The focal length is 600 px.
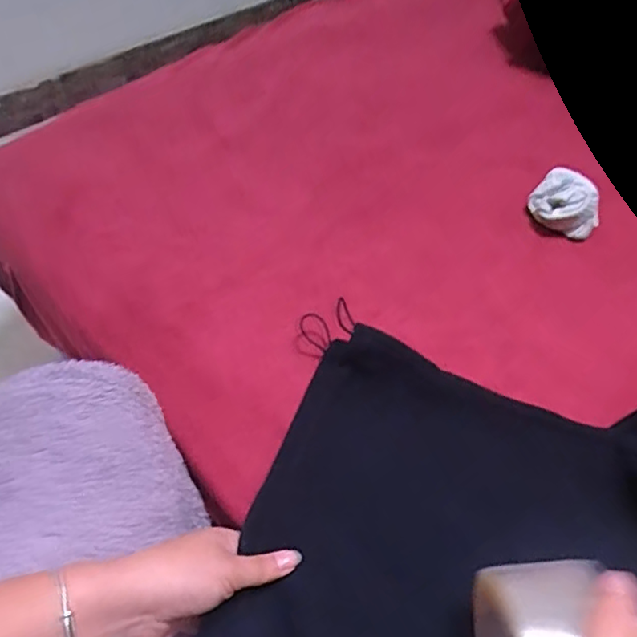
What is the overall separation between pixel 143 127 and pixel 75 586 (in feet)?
1.727

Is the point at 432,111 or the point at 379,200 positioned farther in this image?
the point at 432,111

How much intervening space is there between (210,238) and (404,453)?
308 mm

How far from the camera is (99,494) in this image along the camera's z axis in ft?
1.381

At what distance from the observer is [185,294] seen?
58.9 cm

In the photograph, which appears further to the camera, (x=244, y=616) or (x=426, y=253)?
(x=426, y=253)

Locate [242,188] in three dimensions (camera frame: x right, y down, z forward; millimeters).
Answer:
(-86, -148, 682)

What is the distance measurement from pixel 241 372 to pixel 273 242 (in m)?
0.157

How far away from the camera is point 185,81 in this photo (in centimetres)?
78.1

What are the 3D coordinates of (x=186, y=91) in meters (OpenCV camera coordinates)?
(-0.170, -0.292, 0.771)

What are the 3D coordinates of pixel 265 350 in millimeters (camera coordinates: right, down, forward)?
(-48, 29, 543)

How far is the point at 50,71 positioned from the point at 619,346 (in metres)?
1.322

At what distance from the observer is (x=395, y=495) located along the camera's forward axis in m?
0.460

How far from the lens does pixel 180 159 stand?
70.8 cm

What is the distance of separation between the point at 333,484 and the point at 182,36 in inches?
49.34

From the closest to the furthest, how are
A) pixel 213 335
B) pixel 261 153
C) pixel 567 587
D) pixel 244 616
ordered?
pixel 567 587
pixel 244 616
pixel 213 335
pixel 261 153

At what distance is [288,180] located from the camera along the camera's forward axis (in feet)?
2.246

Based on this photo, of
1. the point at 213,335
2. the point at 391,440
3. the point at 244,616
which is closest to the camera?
the point at 244,616

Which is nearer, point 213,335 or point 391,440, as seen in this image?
point 391,440

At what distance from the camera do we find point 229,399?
1.735 feet

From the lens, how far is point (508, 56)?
827 mm

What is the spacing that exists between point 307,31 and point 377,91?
17.7cm

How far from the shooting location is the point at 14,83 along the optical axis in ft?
4.712
